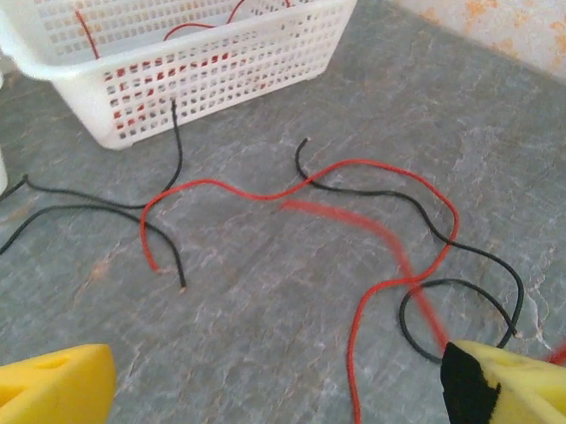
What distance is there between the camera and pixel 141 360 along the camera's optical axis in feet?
0.791

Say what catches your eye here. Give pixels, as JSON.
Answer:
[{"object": "long red cable", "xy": [354, 163]}]

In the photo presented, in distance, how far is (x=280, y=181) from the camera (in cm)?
35.5

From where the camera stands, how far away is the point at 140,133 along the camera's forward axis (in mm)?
366

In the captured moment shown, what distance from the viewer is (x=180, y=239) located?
1.004 feet

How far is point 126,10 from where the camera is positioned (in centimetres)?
49.0

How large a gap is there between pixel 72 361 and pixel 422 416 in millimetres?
213

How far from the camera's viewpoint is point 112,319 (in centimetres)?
25.8

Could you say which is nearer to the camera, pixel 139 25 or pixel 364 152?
pixel 364 152

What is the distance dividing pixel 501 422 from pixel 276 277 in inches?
8.74

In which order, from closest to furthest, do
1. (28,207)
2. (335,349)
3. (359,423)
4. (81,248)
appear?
(359,423) < (335,349) < (81,248) < (28,207)

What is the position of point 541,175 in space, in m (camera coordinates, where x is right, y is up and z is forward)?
(0.244, 0.035, 0.377)

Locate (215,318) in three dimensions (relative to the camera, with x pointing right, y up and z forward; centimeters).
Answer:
(-4.6, -7.2, 26.3)

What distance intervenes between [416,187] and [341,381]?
193mm

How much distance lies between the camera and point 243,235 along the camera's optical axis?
1.024 ft

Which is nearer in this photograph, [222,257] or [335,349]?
[335,349]

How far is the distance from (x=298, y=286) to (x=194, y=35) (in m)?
0.212

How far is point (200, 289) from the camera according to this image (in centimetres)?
27.7
